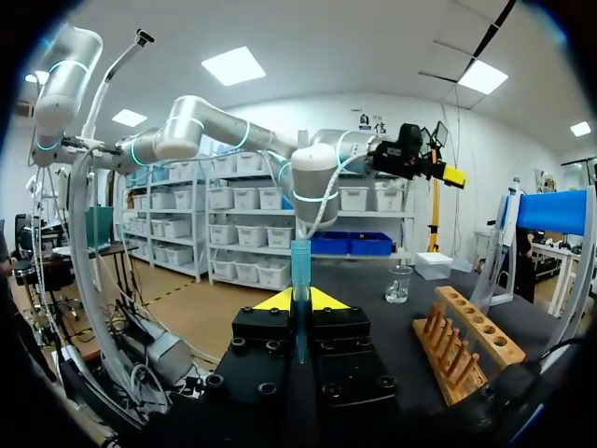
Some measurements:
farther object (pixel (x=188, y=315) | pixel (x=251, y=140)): Pixel (x=188, y=315).
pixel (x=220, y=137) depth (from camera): 0.6 meters.
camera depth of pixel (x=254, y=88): 2.2 meters.
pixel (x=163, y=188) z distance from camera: 2.9 meters.
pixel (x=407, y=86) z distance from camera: 1.9 meters.
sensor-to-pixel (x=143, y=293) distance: 1.6 meters.
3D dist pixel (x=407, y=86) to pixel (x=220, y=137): 2.6 meters.
